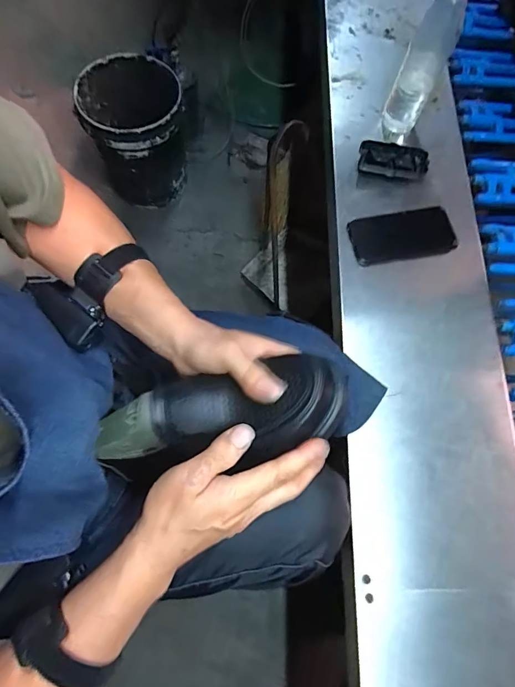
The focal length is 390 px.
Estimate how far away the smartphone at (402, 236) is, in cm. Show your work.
Edges: (351, 244), (453, 228)
Actual span across the line of sight: about 16.2 cm
Span in pixels = sqrt((453 - 351)^2 + (244 - 228)^2) = 103 px
Distance from the camera = focal length * actual span / span in pixels = 390 * 16.2 / 103 = 61.3 cm
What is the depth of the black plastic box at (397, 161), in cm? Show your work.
Edges: (359, 157), (428, 166)
Actual span across the line of sight: about 11.6 cm
Span in pixels = sqrt((428 - 359)^2 + (166 - 157)^2) = 70 px
Distance from the camera = focal length * actual span / span in pixels = 390 * 11.6 / 70 = 64.6 cm
